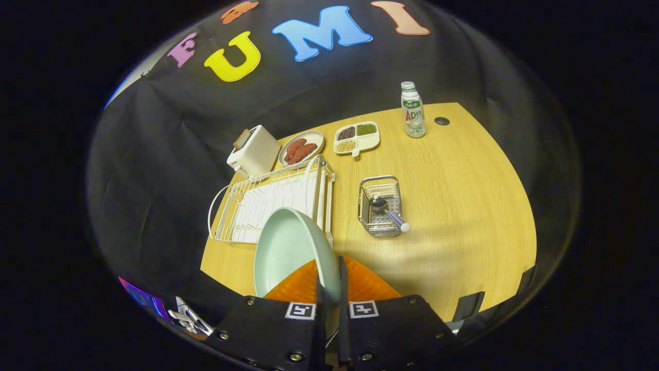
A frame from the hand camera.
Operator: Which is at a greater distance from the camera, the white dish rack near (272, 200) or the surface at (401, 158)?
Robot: The white dish rack near (272, 200).
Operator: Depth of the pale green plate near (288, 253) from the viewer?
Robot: 20.4cm.
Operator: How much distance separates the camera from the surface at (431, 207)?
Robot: 30.7cm.
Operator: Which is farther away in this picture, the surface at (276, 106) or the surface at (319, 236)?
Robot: The surface at (276, 106).
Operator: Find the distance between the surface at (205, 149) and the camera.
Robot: 81.4cm.
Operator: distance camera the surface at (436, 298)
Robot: 20.3cm.
